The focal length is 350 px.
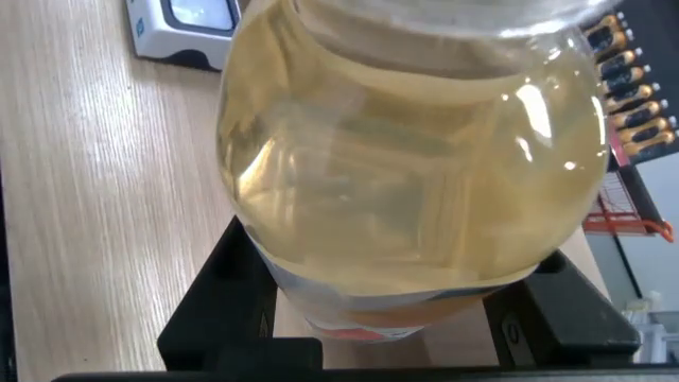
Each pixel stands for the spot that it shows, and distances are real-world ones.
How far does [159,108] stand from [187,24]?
0.326ft

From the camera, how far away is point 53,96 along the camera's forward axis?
0.330 m

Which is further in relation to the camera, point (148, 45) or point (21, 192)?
point (148, 45)

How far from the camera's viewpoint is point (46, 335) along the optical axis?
0.278 metres

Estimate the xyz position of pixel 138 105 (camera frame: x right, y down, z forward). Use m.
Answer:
(-0.224, -0.094, 0.384)

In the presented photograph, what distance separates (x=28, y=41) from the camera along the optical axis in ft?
1.078

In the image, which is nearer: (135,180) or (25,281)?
(25,281)

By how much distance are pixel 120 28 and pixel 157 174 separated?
0.589 ft

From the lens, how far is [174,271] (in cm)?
35.7

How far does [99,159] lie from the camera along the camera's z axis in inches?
13.40

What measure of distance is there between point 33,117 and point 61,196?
3.07 inches

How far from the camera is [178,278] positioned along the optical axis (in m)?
0.358

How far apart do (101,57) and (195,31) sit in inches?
4.06

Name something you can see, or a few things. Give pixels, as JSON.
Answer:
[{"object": "bottle", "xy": [414, 159]}]

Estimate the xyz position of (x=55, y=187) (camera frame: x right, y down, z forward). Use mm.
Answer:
(-256, -2, 309)

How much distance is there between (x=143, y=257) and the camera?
1.121 feet

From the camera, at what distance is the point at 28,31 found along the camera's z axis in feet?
1.087
